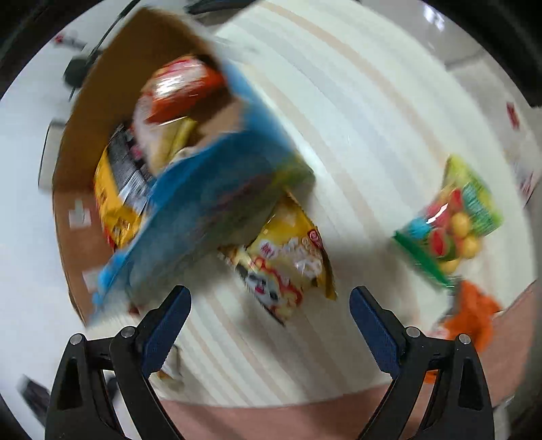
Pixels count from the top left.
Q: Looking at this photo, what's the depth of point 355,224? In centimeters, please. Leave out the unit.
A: 14.8
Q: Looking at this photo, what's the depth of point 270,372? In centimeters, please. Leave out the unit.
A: 19.6
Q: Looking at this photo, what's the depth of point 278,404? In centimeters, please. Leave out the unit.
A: 19.9
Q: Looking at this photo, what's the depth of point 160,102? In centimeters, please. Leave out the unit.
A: 14.1
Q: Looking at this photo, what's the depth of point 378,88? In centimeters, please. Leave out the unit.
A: 12.4
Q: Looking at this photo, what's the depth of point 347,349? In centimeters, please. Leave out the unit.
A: 16.0
